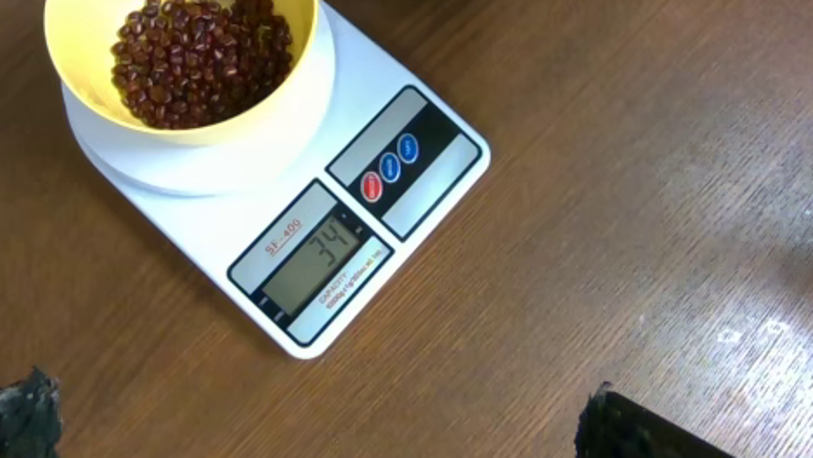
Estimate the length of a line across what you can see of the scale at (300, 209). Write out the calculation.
Actual size ≈ 15.0 cm
Opposite edges: (174, 241), (362, 35)
Size in the image = √((362 - 174)² + (241 - 35)²) = 279 px
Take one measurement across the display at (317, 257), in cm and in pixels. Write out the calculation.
Actual size ≈ 5.1 cm
Opposite edges: (276, 301), (345, 228)
Size in the image = √((345 - 276)² + (301 - 228)²) = 100 px
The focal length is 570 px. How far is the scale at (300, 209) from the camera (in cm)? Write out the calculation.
Distance from the camera = focal length · actual size / size in the image = 570 · 15.0 / 279 = 30.6 cm
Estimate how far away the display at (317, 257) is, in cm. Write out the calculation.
Distance from the camera = focal length · actual size / size in the image = 570 · 5.1 / 100 = 29.1 cm
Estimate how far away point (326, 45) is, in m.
0.30
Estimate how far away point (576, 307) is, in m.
0.30
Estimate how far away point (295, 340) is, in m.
0.28
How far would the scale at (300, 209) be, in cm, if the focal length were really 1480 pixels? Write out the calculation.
Distance from the camera = focal length · actual size / size in the image = 1480 · 15.0 / 279 = 79.6 cm
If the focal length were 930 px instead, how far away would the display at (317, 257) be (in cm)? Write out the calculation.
Distance from the camera = focal length · actual size / size in the image = 930 · 5.1 / 100 = 47.4 cm
